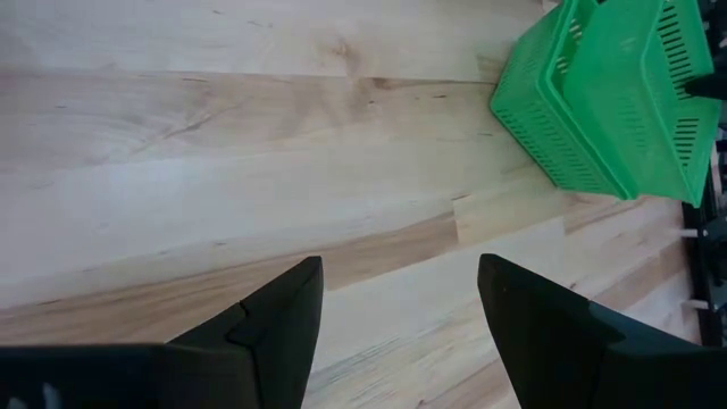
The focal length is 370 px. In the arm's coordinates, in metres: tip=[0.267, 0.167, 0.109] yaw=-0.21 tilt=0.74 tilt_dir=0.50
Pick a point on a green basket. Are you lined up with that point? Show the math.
Green basket: at (528, 106)
Where the gripper would land, going straight down: (266, 261)
Offset right in the picture ≈ 0.185 m
Offset up in the picture ≈ 0.116 m
Picture right, in the arm's axes = (cos(yaw), sin(yaw)) = (cos(-0.21), sin(-0.21)) = (0.978, -0.208)
Picture up, in the arm's axes = (-sin(yaw), cos(yaw)) = (0.208, 0.978)
Move = offset right × picture right + offset up × picture up = 0.185 × (0.978, -0.208) + 0.116 × (0.208, 0.978) = (0.205, 0.075) m
Goal = tip + move = (0.267, 0.167) + (0.205, 0.075) = (0.472, 0.242) m
Length of the move = √(0.205² + 0.075²) = 0.218 m
Lined up (within 0.02 m)? 0.218 ≥ 0.02, so no
